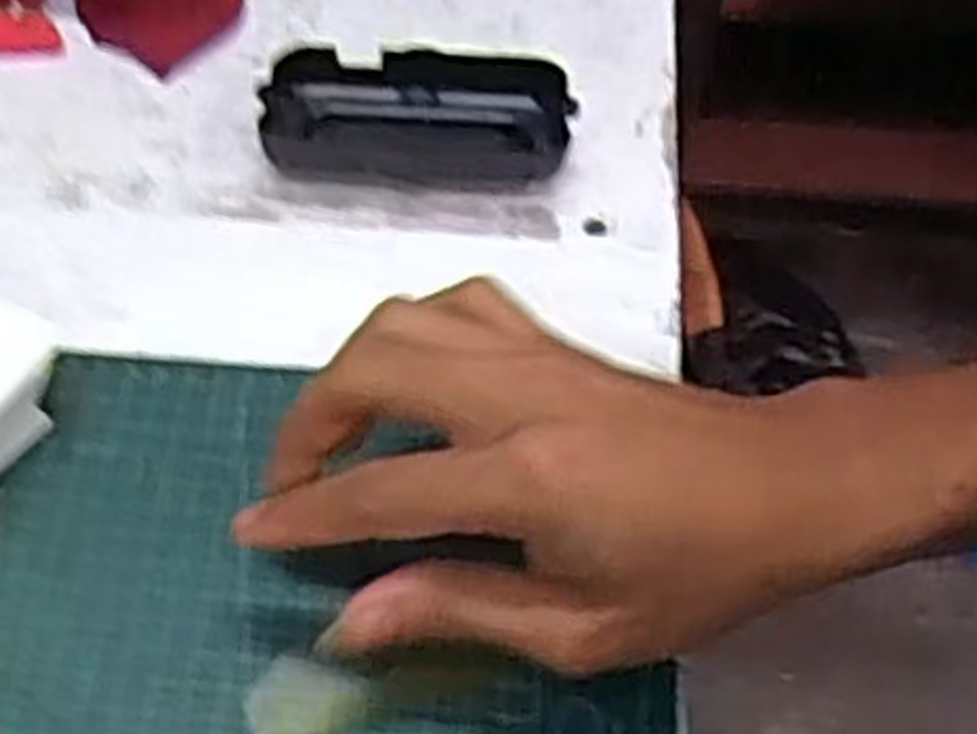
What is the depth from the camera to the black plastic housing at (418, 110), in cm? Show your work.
Edge pixels: (258, 114), (571, 128)
Actual size parallel to the image plane: about 11.6 cm
Size in pixels = sqrt((571 - 258)^2 + (128 - 114)^2) = 313 px
Focal length: about 1330 px
Distance from the camera = focal length * actual size / size in pixels = 1330 * 11.6 / 313 = 49.3 cm
